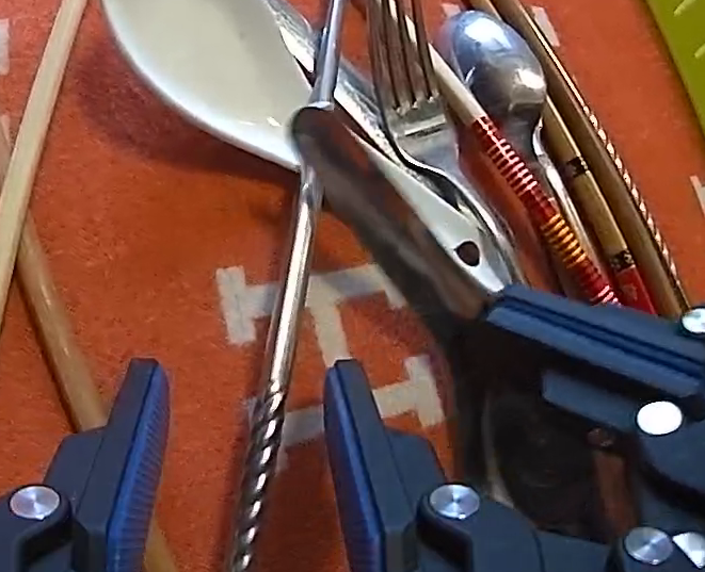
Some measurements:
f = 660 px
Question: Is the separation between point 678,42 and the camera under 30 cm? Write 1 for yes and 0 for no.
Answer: 1

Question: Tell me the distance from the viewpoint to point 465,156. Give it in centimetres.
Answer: about 17 cm

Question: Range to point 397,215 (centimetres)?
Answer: about 13 cm

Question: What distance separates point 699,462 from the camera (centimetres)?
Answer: about 10 cm

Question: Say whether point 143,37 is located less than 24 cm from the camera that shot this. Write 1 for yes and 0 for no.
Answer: 1

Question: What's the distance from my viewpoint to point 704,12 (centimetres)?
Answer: about 22 cm

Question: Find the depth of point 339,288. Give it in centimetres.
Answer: about 15 cm

